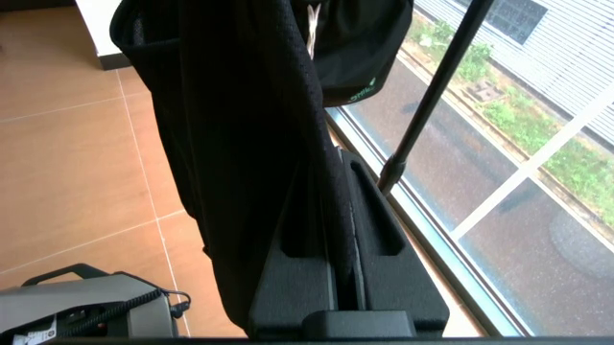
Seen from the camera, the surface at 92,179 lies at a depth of 128.3 centimetres.
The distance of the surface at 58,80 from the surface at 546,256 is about 232.4 centimetres.
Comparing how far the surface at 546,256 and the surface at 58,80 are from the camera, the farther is the surface at 58,80.
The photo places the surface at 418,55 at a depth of 112.2 centimetres.
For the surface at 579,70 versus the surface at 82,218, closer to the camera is the surface at 579,70.
